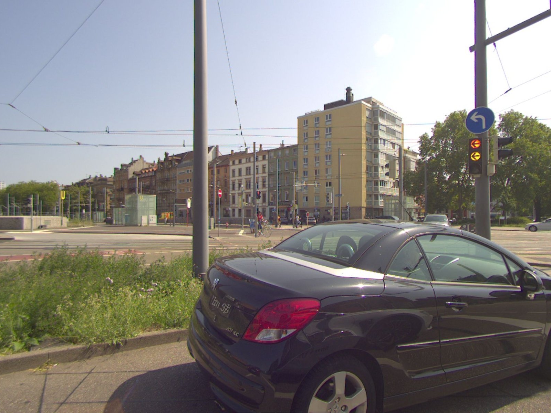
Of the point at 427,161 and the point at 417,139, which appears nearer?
the point at 427,161

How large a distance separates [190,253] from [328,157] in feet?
217

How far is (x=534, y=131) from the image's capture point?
2430 inches

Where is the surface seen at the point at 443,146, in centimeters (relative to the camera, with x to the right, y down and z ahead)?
(3109, -1065, 6365)

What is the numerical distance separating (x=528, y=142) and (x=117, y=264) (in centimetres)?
6922

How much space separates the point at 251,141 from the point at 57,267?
82.5 feet

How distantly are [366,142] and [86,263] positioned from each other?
6704cm

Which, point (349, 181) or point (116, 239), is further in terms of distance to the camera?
point (349, 181)

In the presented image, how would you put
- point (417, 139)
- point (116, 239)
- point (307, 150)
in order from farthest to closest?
point (307, 150)
point (417, 139)
point (116, 239)

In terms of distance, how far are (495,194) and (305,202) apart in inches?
1366

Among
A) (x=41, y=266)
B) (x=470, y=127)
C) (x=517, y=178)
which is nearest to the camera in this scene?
(x=41, y=266)

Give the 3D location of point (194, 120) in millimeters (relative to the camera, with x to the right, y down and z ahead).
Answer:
(-1438, -1463, 5990)

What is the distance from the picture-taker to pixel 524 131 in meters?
59.7

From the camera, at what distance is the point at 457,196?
64.5m

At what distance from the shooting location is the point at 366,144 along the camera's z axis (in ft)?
222

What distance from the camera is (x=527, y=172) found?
5596 cm

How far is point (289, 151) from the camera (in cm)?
7730

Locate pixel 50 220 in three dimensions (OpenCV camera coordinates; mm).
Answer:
(-26880, 1559, 40007)

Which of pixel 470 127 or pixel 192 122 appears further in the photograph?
pixel 470 127

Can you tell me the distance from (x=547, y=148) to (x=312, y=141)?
134 ft

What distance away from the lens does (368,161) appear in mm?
67958

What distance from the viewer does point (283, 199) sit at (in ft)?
257

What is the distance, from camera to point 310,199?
72902 millimetres
